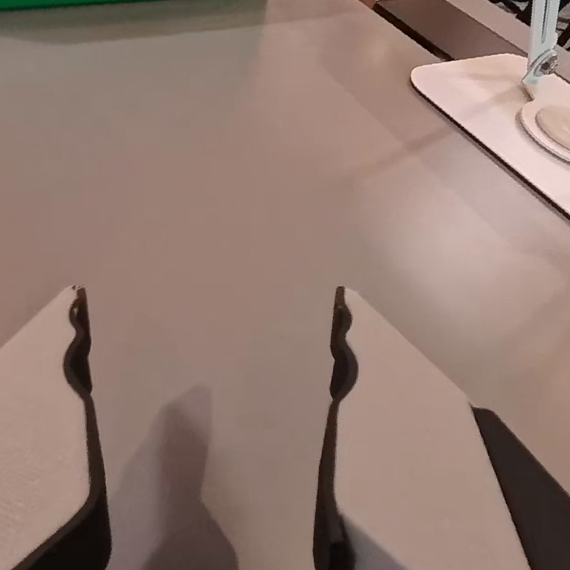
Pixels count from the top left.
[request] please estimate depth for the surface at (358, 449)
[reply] That's 82 mm.
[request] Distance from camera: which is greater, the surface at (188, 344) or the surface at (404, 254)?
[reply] I think the surface at (404, 254).
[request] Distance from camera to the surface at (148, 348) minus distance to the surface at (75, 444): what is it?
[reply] Just about 127 mm.
